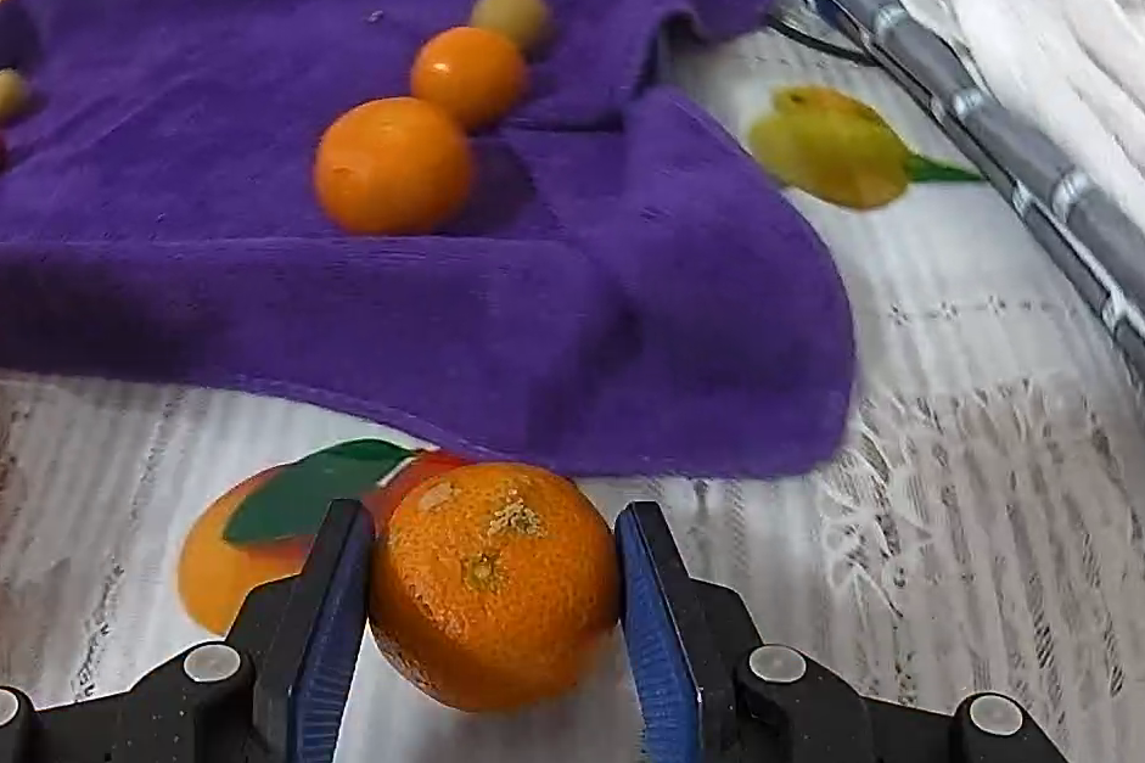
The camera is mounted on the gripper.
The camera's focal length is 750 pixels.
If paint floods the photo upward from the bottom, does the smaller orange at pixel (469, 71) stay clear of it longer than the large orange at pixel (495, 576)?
yes

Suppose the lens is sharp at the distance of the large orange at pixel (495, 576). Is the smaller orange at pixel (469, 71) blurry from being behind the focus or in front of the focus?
behind the focus

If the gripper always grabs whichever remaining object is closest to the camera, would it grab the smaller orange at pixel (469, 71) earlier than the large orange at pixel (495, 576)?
no

